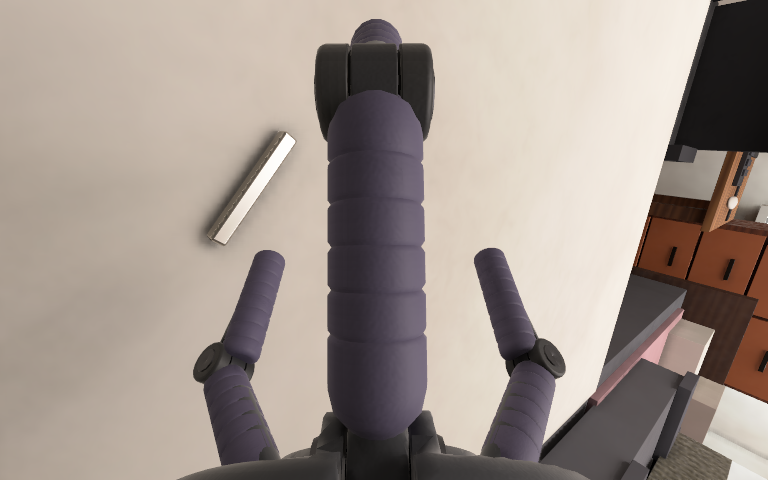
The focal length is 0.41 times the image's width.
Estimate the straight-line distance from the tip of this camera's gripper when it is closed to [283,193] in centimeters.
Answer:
9.9

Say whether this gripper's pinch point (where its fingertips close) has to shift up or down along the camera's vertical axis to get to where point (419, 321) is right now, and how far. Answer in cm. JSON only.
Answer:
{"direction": "down", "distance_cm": 2.3}

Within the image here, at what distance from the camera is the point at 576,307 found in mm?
610

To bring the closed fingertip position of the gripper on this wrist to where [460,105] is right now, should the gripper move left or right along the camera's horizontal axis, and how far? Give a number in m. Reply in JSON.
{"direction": "right", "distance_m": 0.068}

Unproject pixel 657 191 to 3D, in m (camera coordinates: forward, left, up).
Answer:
(2.925, -2.421, 0.429)

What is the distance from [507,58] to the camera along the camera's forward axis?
30.9cm

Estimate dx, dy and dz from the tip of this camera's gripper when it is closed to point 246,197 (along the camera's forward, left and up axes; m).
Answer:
(0.053, 0.075, 0.011)

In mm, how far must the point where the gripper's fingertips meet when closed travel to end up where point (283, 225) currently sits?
104

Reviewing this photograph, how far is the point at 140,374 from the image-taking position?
18.4 cm

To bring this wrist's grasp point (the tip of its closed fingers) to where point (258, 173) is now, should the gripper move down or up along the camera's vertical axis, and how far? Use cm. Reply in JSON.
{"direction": "up", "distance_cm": 2.5}

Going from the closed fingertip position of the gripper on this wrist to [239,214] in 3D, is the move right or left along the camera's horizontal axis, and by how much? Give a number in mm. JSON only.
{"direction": "left", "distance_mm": 79}

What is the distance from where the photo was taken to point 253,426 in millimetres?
93

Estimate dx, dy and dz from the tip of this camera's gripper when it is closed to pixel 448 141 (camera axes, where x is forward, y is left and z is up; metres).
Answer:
(0.157, -0.058, 0.073)

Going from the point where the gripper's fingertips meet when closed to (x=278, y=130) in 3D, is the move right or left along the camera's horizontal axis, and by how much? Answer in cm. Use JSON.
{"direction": "left", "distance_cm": 6.1}

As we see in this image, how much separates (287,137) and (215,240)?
0.07 metres

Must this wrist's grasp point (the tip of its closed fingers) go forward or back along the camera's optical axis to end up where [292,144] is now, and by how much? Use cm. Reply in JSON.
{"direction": "forward", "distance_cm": 6.2}

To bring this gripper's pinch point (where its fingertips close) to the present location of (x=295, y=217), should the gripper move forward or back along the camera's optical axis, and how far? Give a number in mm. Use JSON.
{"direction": "forward", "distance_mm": 86}

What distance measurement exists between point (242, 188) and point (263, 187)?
1.1 centimetres

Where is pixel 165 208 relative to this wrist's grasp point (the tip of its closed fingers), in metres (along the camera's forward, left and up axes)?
(0.039, 0.111, 0.004)
